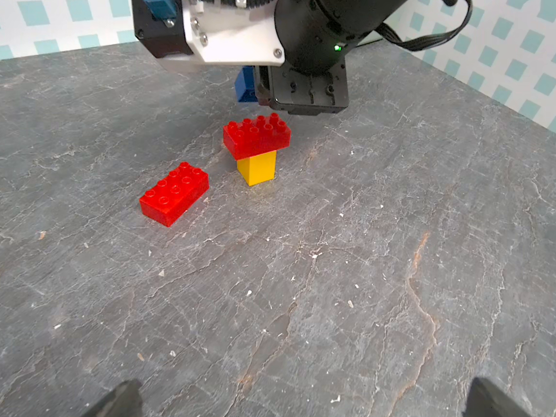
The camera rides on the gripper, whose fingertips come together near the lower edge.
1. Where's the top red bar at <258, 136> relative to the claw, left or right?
Left!
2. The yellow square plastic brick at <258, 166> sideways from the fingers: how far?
From here, 4.5 cm to the left.
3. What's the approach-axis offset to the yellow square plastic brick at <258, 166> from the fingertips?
The yellow square plastic brick at <258, 166>: 27.2 cm.
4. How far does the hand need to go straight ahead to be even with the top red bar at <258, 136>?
Roughly 26.2 cm.
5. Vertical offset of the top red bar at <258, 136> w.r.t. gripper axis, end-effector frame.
Offset is 1.0 cm up.
